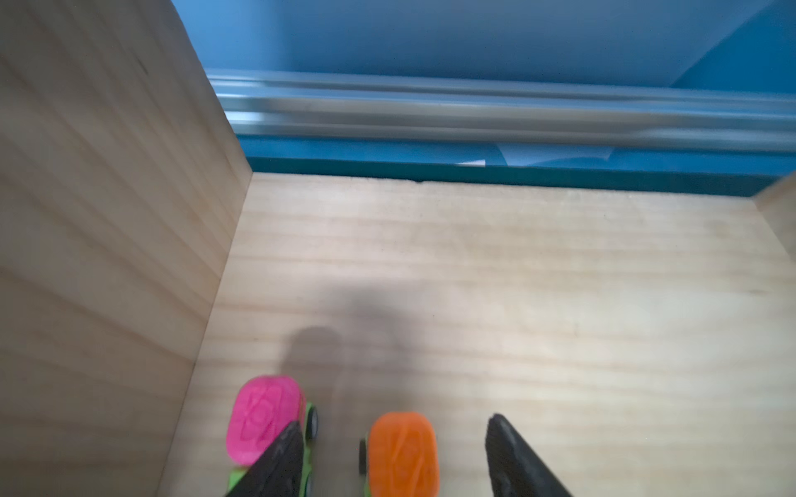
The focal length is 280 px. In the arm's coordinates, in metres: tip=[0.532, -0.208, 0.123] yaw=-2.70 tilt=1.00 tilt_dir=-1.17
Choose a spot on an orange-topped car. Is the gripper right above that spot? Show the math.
Orange-topped car: at (399, 466)
Going straight down, the gripper lands at: (387, 436)
Gap right in the image ≈ 0.004 m
Gap up in the image ≈ -0.008 m
Image right, in the arm's axes = (cos(yaw), sin(yaw)) = (cos(-2.70), sin(-2.70)) = (-0.904, -0.427)
Image up, in the arm's axes = (-sin(yaw), cos(yaw)) = (0.427, -0.904)
Move = gap right * image right + gap up * image up = 0.004 * (-0.904, -0.427) + (-0.008) * (0.427, -0.904) = (-0.007, 0.006) m
Goal = tip + move = (0.532, -0.208) + (-0.007, 0.006) = (0.525, -0.202) m
Length of the move = sqrt((-0.007)^2 + 0.006^2) = 0.009 m
Lined up (within 0.02 m)? 0.009 < 0.02, so yes
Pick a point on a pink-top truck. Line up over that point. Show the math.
Pink-top truck: at (272, 402)
Going straight down, the gripper lands at: (387, 436)
Gap right in the image ≈ -0.045 m
Gap up in the image ≈ 0.012 m
Image right, in the arm's axes = (cos(yaw), sin(yaw)) = (cos(-2.70), sin(-2.70)) = (-0.904, -0.427)
Image up, in the arm's axes = (-sin(yaw), cos(yaw)) = (0.427, -0.904)
Move = gap right * image right + gap up * image up = -0.045 * (-0.904, -0.427) + 0.012 * (0.427, -0.904) = (0.046, 0.008) m
Goal = tip + move = (0.532, -0.208) + (0.046, 0.008) = (0.578, -0.200) m
Length of the move = sqrt(0.046^2 + 0.008^2) = 0.047 m
Already lined up (within 0.02 m)? 0.047 >= 0.02, so no
